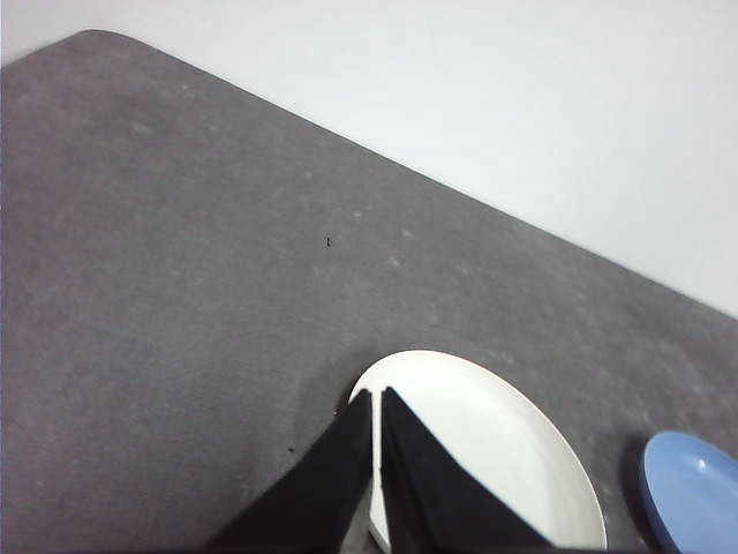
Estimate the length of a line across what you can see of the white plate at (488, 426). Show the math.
Physical size ≈ 19.1 cm
Edge pixels: (385, 358), (601, 514)
Size in the image = √((601 - 385)² + (514 - 358)²) = 266 px
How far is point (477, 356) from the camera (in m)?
0.501
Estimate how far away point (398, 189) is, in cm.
70.3
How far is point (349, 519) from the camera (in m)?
0.087
